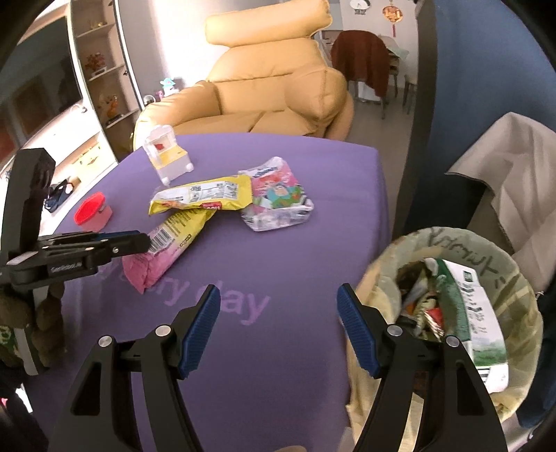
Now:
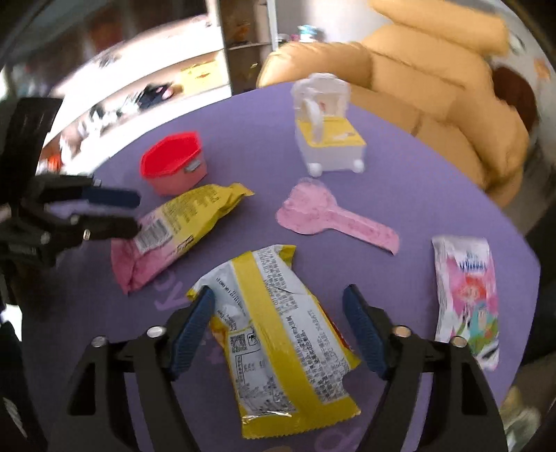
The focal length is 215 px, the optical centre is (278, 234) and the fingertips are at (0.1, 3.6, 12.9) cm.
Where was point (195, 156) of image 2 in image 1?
[103, 203]
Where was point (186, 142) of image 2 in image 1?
[96, 199]
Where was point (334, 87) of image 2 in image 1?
[163, 131]
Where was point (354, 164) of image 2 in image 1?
[186, 167]
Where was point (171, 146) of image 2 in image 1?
[88, 204]
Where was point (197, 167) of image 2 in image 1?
[104, 207]
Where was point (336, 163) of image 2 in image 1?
[176, 172]
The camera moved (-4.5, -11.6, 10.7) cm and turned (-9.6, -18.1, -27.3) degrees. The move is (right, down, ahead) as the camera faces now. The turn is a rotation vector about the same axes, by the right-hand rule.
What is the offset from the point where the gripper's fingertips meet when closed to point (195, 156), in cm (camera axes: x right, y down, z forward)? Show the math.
Same point in image 1: (103, 203)
Lens distortion: too large to triangulate
Estimated depth: about 17.0 cm
Right of the camera: about -7.2 cm
Down from the camera: about -6.8 cm
Offset = (right, down, depth) - fingertips = (-7.2, -6.8, 17.0) - (0.1, 3.6, 12.9) = (-7.3, -10.4, 4.1) cm
Would the fingertips close on that exact spot? no
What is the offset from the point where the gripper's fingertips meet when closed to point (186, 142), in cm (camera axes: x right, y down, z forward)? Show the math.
Same point in image 1: (96, 199)
Lens distortion: too large to triangulate
Estimated depth: about 19.3 cm
Right of the camera: about -9.4 cm
Down from the camera: about -9.4 cm
Offset = (right, down, depth) - fingertips = (-9.4, -9.4, 19.3) - (0.1, 3.6, 12.9) = (-9.5, -13.0, 6.4) cm
Would the fingertips close on that exact spot? no
